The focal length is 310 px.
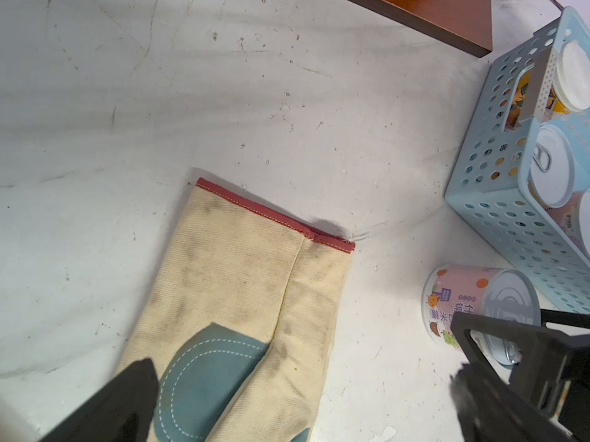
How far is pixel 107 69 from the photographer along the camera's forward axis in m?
0.20

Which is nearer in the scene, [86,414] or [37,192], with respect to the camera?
[86,414]

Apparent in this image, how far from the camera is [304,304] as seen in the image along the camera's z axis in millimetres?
229

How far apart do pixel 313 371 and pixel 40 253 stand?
0.18 m

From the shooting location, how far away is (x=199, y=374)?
20.1 centimetres

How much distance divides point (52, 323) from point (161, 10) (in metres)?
0.20

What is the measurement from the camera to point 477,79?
13.48 inches

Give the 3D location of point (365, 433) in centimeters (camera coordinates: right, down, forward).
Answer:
(5.8, 16.1, 26.0)

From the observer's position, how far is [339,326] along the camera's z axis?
25.6 cm

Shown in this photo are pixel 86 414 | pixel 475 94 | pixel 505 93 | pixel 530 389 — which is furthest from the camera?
pixel 475 94

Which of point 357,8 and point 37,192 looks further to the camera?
point 357,8

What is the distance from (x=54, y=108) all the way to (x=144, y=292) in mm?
115

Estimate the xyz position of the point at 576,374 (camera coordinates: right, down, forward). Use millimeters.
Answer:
(162, 82, 175)

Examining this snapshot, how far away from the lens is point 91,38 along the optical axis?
196mm

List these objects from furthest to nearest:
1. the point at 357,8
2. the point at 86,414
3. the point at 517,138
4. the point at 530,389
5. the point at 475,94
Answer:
the point at 475,94 → the point at 357,8 → the point at 517,138 → the point at 530,389 → the point at 86,414

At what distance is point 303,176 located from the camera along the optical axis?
249 mm

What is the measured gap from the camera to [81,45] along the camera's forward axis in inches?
7.62

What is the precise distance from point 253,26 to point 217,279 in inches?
7.13

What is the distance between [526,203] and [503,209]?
24 mm

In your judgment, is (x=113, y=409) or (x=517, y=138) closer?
(x=113, y=409)

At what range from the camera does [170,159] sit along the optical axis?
0.21 meters

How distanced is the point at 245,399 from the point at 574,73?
1.295 feet

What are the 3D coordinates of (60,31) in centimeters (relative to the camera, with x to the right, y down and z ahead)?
(-14.1, -10.8, 19.0)
